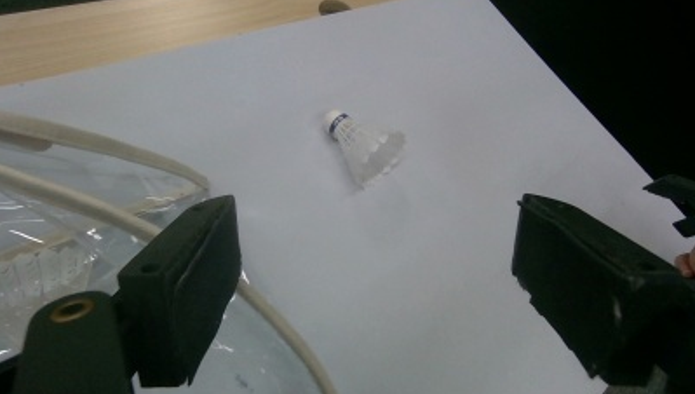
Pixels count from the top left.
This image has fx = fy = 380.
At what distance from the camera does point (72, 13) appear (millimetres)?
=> 373 millimetres
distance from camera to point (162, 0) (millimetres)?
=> 414 millimetres
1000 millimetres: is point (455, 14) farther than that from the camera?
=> no
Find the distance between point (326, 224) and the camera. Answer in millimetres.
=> 346 millimetres
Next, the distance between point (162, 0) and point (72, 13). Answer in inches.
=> 3.5 inches
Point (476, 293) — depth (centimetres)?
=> 36.4 centimetres
